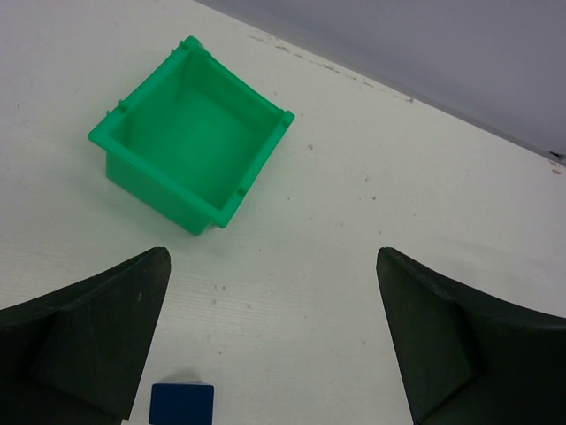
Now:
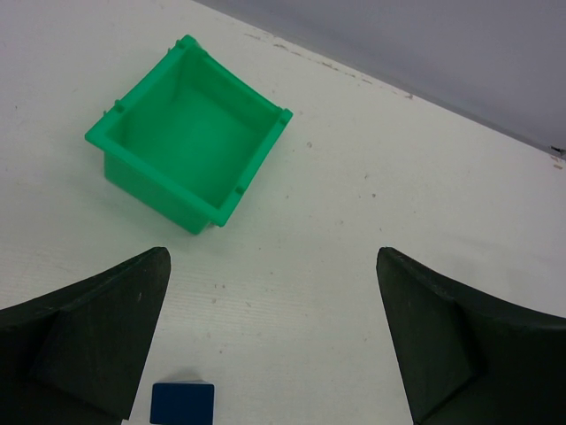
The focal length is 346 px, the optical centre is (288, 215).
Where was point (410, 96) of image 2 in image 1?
[411, 99]
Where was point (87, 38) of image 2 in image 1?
[91, 38]
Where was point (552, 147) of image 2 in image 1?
[550, 152]
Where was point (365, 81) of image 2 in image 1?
[366, 84]
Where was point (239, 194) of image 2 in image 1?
[240, 195]
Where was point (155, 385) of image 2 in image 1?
[154, 386]
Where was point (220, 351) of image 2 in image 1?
[220, 353]
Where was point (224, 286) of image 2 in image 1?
[224, 287]
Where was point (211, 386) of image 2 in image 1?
[211, 387]
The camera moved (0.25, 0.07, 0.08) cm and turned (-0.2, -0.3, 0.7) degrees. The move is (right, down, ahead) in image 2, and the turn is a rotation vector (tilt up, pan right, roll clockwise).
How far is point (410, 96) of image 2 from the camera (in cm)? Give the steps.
Match in image 1: (411, 99)
Lens distortion: small
Corrected for the turn = (411, 99) rotated by (0.2, 0.3, -0.7) degrees = (412, 96)
Parallax in x = 412 - 410 = 2 px, too small to triangulate
Depth: about 57.5 cm
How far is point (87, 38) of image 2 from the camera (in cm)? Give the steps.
Match in image 1: (91, 38)
Lens distortion: small
Corrected for the turn = (91, 38) rotated by (0.2, 0.3, -0.7) degrees = (91, 39)
Parallax in x = 91 - 87 = 4 px, too small to triangulate
Depth: about 36.0 cm
